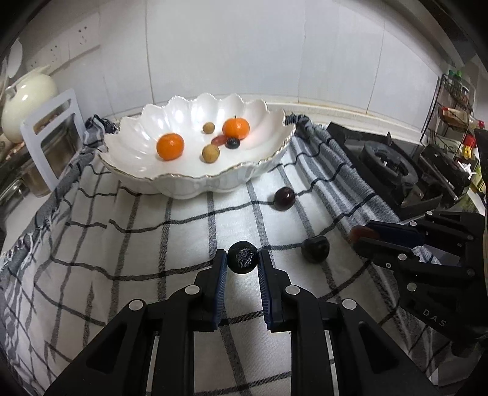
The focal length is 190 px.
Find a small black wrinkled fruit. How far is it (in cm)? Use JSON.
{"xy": [242, 261], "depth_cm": 11.5}
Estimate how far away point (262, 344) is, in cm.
12.4
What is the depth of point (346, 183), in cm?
22.4
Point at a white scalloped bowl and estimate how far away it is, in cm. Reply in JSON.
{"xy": [195, 180], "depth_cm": 16.1}
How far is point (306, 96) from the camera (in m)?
0.388
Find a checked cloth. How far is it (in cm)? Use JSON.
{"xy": [121, 243], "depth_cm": 17.9}
